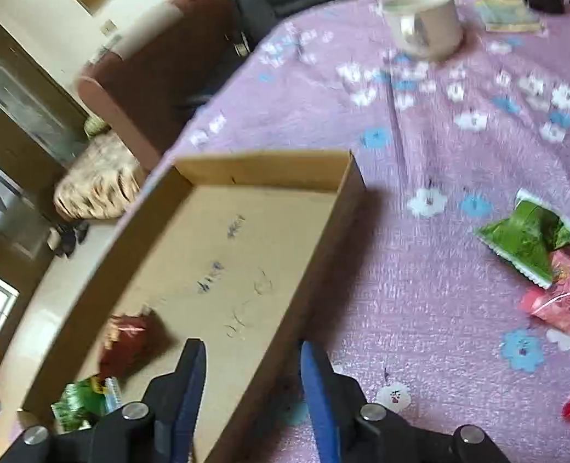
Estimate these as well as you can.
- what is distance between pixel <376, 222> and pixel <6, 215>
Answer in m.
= 3.093
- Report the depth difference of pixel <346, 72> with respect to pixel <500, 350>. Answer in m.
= 0.217
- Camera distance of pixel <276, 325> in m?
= 0.185
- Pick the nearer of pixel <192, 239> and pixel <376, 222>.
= pixel <376, 222>
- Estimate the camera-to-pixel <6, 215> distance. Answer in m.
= 2.149
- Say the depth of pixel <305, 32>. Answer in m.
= 0.494
